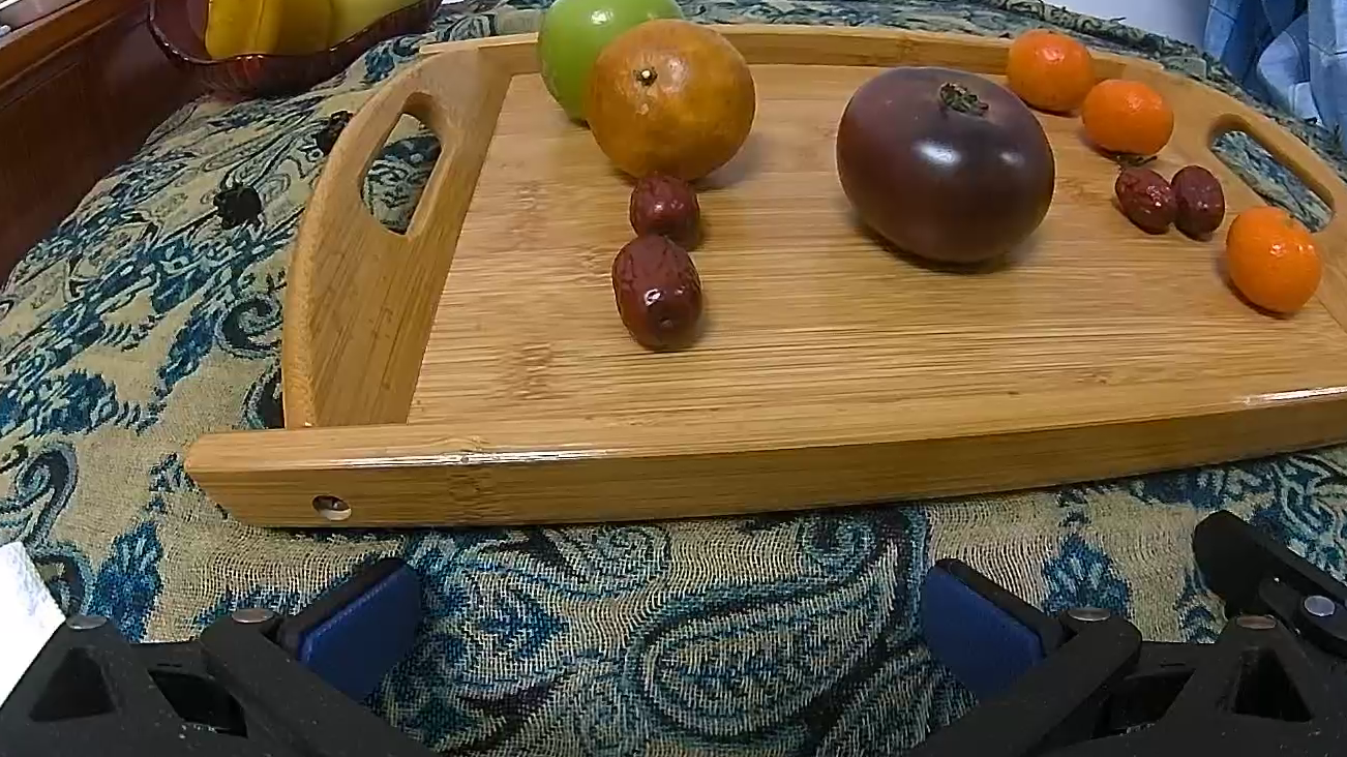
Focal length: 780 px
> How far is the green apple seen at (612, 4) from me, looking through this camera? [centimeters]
Approximately 25.5 centimeters.
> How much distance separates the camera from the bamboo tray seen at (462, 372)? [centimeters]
18.5 centimeters.
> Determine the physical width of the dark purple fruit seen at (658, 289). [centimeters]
Maybe 2.1 centimeters.
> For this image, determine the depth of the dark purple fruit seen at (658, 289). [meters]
0.179 meters from the camera.
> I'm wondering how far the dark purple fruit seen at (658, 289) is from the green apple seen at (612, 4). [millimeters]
Somewhere around 139 millimeters.
